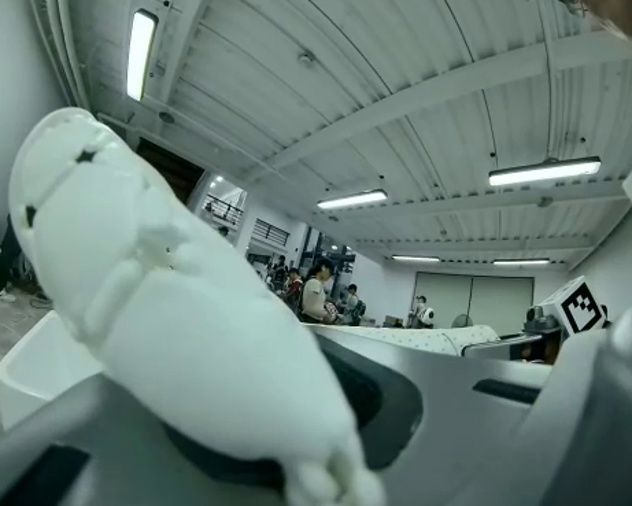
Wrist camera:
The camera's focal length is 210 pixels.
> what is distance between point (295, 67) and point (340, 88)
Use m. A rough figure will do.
0.42m
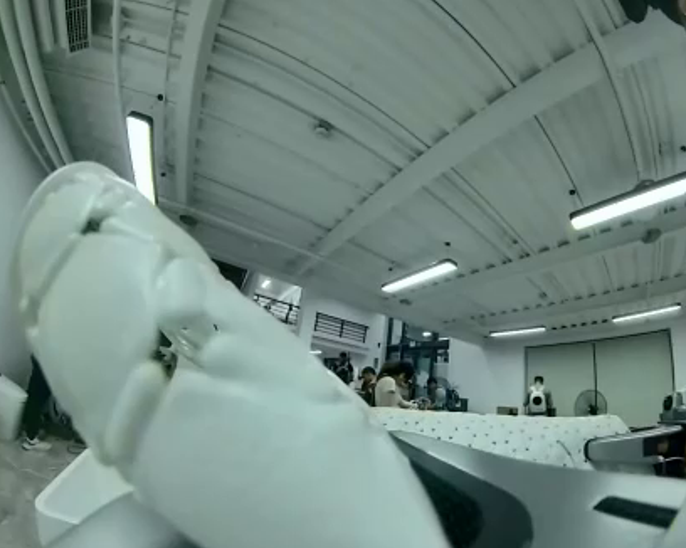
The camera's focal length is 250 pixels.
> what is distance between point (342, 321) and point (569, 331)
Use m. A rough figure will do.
4.38m
